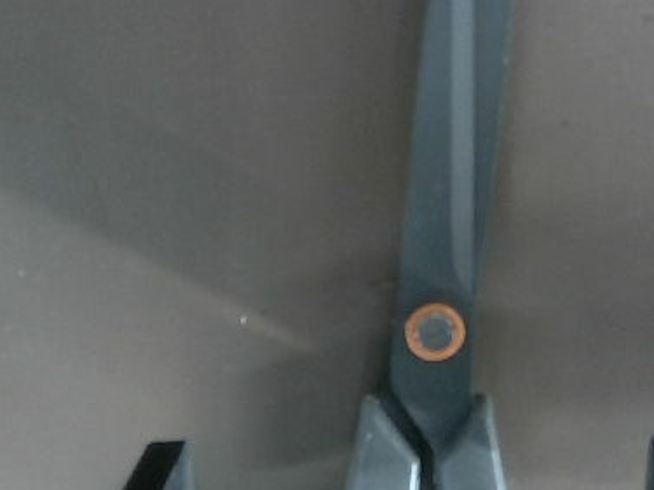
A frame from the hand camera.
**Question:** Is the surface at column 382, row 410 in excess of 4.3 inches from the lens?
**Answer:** yes

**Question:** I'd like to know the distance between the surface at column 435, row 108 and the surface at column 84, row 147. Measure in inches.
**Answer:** 2.4 inches

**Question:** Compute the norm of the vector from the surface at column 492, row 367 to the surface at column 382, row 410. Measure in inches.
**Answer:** 0.9 inches

